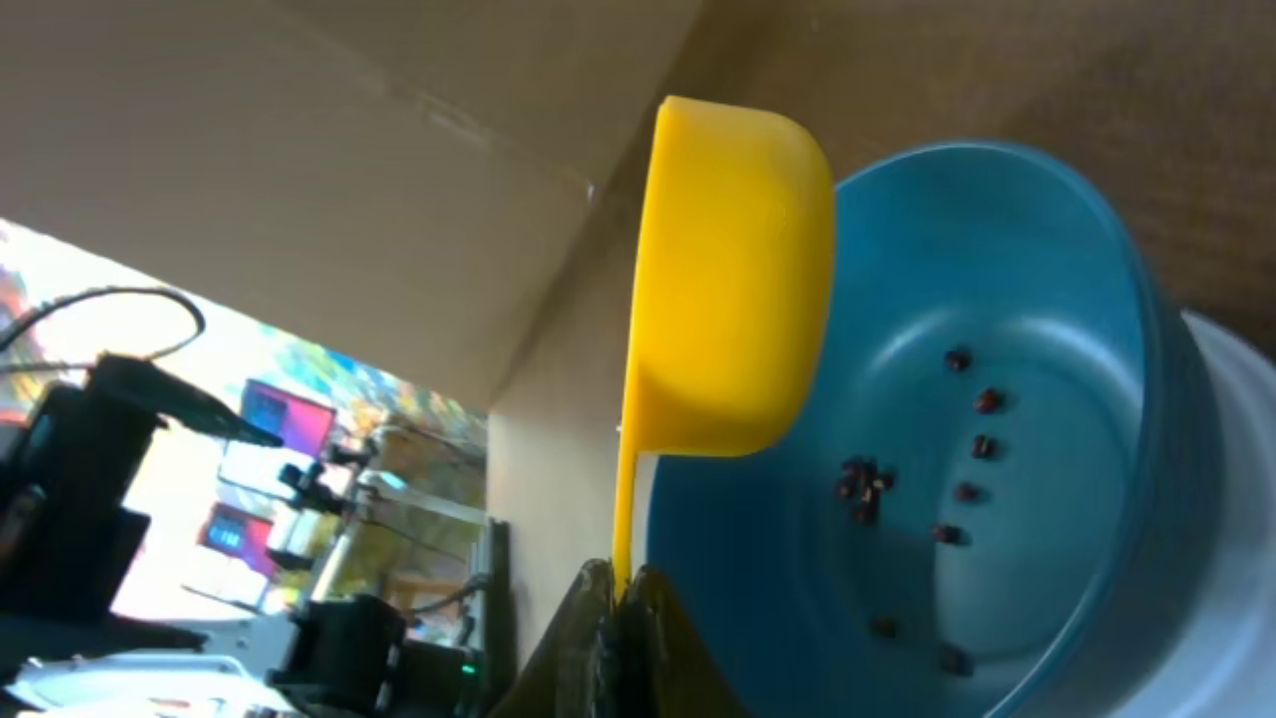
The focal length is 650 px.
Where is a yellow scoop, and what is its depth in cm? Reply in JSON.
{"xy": [732, 278], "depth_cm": 10.1}
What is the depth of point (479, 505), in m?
2.87
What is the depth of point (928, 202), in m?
0.19
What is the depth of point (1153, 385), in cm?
10.6
